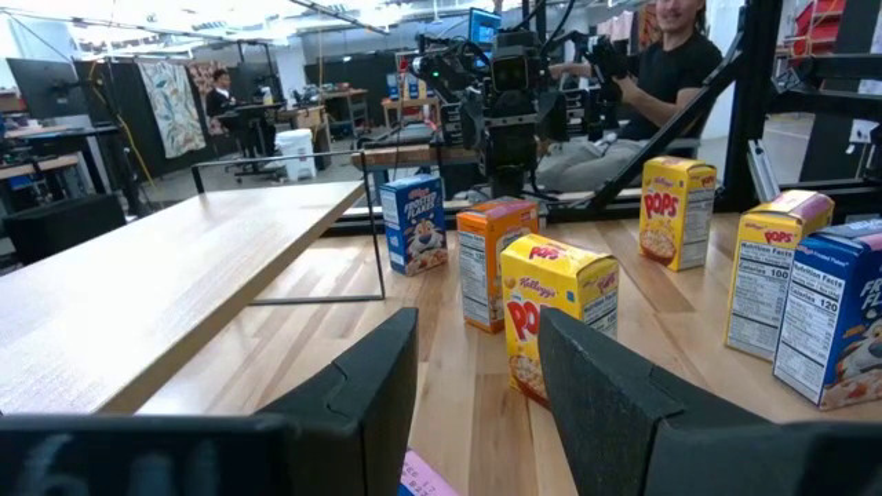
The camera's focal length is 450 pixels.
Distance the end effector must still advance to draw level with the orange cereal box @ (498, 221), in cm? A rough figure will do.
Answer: The orange cereal box @ (498, 221) is 30 cm ahead.
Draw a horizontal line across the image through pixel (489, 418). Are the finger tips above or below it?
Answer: The finger tips appear above pixel (489, 418) in the image.
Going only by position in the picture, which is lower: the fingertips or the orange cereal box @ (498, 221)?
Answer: In the picture, the fingertips appear lower than the orange cereal box @ (498, 221).
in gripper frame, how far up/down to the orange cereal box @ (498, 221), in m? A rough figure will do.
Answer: For the arm to point straight at the orange cereal box @ (498, 221), its up/down shift in the gripper's own frame is 0.06 m down.
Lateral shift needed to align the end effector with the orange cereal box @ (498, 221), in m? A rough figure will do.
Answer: 0.04 m to the right to line up with the orange cereal box @ (498, 221).
